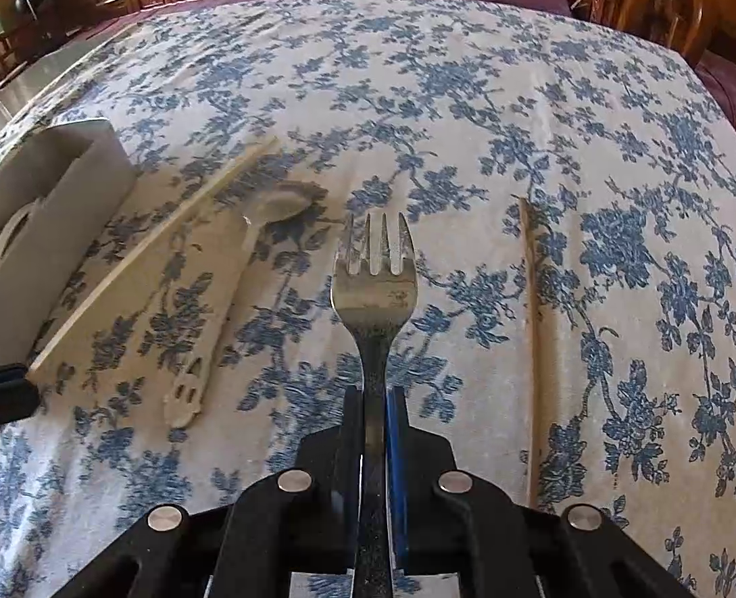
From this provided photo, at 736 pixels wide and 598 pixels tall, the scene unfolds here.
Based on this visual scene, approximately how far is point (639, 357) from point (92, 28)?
2033 mm

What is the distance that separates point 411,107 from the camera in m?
0.300

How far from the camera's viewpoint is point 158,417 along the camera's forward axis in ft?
0.576

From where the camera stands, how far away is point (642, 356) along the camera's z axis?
174 millimetres

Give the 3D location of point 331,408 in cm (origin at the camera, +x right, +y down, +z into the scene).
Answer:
(-1.6, 4.7, 17.4)

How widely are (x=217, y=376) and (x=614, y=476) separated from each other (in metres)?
0.186

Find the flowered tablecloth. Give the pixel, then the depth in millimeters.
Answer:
(511, 113), 294 millimeters

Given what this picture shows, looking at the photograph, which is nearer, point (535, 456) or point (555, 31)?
point (535, 456)

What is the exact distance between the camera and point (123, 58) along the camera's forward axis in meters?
0.478

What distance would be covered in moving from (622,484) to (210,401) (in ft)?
0.619

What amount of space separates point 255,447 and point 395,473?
10.1 cm

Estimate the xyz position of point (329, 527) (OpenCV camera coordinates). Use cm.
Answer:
(-0.7, 4.3, 7.1)

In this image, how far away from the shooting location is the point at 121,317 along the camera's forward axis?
21.0 cm

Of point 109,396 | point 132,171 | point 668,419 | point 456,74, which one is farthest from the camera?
point 456,74

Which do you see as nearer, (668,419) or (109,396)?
(668,419)

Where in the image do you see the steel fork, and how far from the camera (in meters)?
[373, 384], 0.122 meters

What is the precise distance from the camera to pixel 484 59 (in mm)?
354

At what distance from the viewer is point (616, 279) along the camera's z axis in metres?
0.201

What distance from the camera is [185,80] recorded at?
379mm
